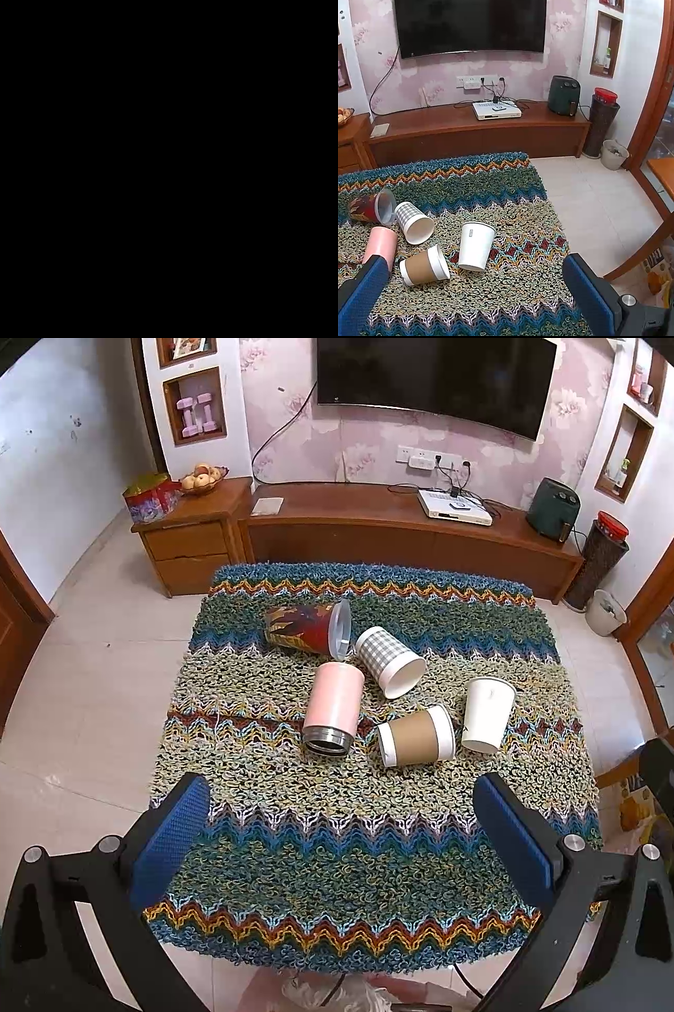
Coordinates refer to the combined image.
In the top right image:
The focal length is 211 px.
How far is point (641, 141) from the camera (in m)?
1.397
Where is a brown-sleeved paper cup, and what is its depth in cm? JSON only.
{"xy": [424, 265], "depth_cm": 36.5}
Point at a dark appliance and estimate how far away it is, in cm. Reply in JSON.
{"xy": [565, 95], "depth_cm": 139.6}
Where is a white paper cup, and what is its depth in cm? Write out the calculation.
Location: (475, 245)
Endpoints: (460, 244), (491, 248)
Apparent span = √((491 − 460)² + (248 − 244)²) = 31 px
Real span ≈ 6.1 cm
Distance = focal length × real span ÷ apparent span = 211 × 6.1 ÷ 31 = 41.5 cm
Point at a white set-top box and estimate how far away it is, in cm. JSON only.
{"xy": [497, 110], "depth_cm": 144.2}
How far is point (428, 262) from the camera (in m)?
0.366
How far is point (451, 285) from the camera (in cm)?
39.8
